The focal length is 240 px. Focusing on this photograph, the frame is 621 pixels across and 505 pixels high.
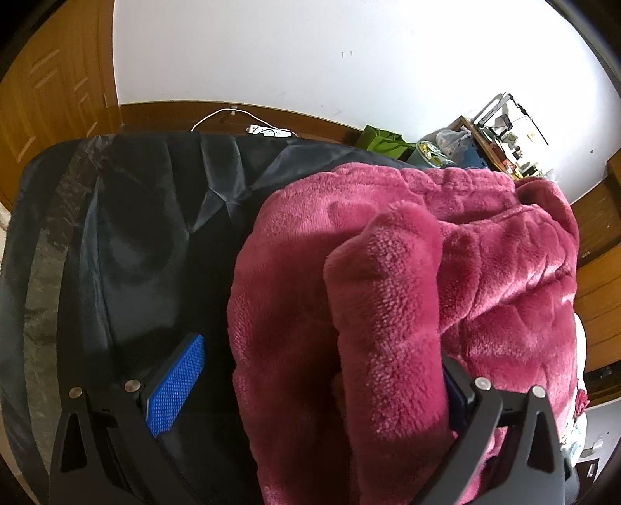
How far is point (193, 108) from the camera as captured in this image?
1.07 meters

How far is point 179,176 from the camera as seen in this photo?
212 millimetres

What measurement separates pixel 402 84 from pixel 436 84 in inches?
9.34

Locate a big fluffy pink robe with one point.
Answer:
[485,272]

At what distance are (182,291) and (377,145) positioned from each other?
1499 millimetres

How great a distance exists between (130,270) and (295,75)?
1315mm

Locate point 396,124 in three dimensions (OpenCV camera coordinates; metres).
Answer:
(0.610, -0.939, 1.322)

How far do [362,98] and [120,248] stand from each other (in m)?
1.47

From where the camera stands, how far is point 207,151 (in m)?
0.23

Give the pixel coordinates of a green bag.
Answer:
[382,140]

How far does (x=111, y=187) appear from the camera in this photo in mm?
183

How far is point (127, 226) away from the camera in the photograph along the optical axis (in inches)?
6.99

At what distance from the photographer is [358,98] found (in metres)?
1.15

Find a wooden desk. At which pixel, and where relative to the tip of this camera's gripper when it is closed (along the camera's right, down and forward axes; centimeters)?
(483, 140), offset (120.3, -87.2, 99.4)

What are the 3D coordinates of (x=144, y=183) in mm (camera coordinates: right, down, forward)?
(-165, -83, 196)

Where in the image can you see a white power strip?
[272,132]

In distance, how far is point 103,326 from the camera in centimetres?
14.4

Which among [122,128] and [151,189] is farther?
[122,128]

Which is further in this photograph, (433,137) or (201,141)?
(433,137)

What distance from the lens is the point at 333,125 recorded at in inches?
53.07

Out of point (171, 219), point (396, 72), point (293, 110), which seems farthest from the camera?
point (293, 110)

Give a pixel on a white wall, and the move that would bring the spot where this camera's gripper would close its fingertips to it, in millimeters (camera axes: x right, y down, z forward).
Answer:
(310, 58), offset (28, -1095, 761)

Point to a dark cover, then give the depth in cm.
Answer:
[135,240], 17.6 cm
